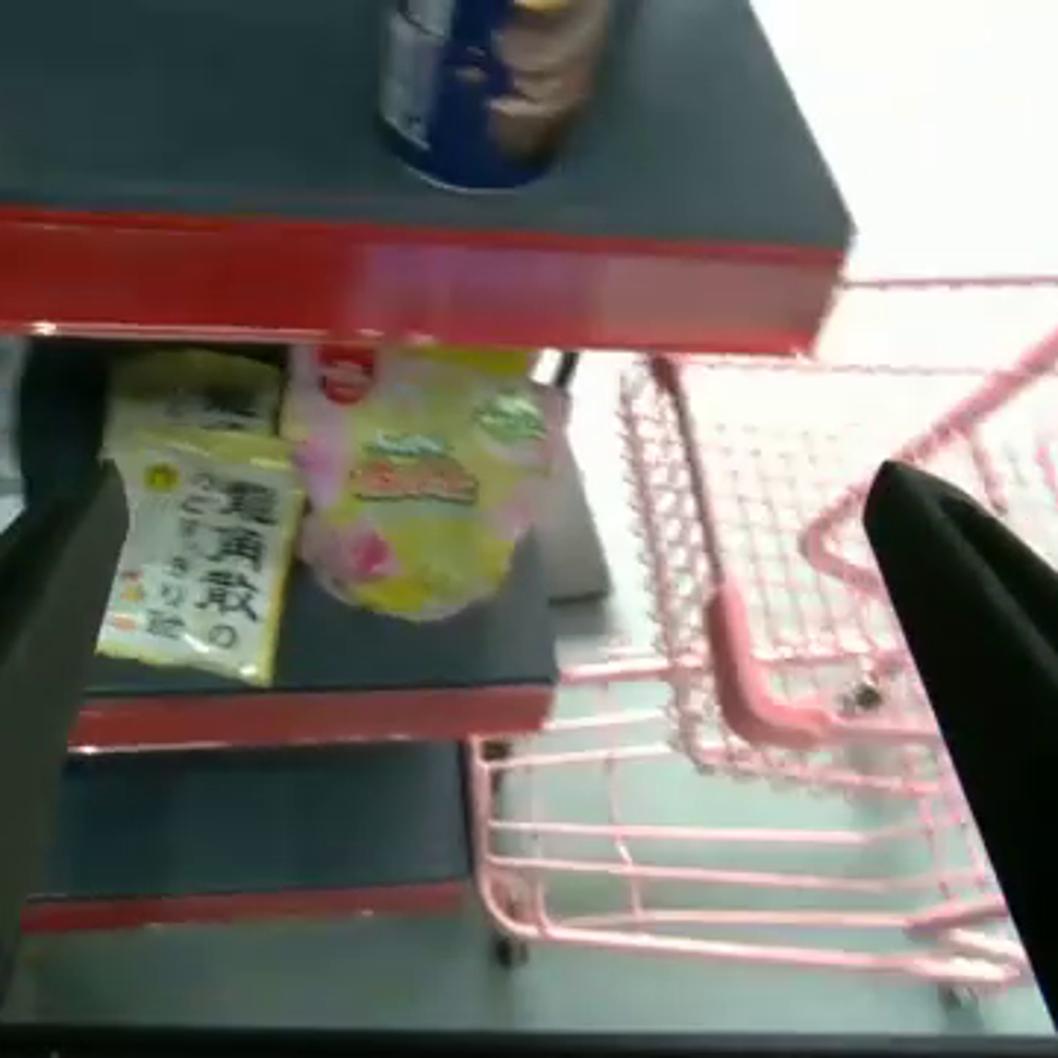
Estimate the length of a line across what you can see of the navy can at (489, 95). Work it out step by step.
Physical span ≈ 6.5 cm
Edge pixels: (380, 95), (589, 95)
Span in the image = 589 - 380 = 209 px
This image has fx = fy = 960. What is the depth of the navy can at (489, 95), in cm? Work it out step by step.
Depth = focal length × physical span / span in the image = 960 × 6.5 / 209 = 29.9 cm
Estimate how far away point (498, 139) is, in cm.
29.7
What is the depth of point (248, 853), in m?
0.990
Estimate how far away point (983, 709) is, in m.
0.098
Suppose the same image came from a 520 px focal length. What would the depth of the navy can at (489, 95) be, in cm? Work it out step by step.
Depth = focal length × physical span / span in the image = 520 × 6.5 / 209 = 16.2 cm
